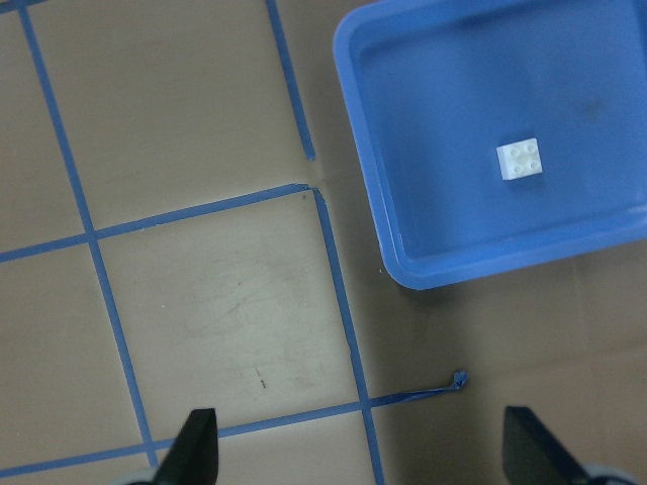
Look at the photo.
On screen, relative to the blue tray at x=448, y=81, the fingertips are lower.
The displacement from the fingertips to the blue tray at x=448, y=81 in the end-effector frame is 10.6 cm right, 18.3 cm up and 32.6 cm forward.
